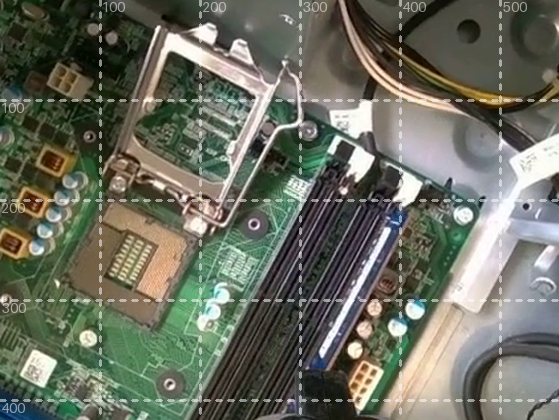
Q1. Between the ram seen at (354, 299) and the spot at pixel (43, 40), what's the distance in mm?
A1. 158 mm

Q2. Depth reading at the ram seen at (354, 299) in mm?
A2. 191 mm

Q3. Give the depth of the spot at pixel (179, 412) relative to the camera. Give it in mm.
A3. 216 mm

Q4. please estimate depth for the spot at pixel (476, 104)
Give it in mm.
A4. 214 mm

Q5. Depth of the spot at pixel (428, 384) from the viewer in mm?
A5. 232 mm

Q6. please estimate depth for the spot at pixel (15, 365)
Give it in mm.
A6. 214 mm

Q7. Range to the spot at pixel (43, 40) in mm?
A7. 210 mm

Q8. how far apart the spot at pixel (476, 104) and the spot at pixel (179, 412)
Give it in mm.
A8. 176 mm

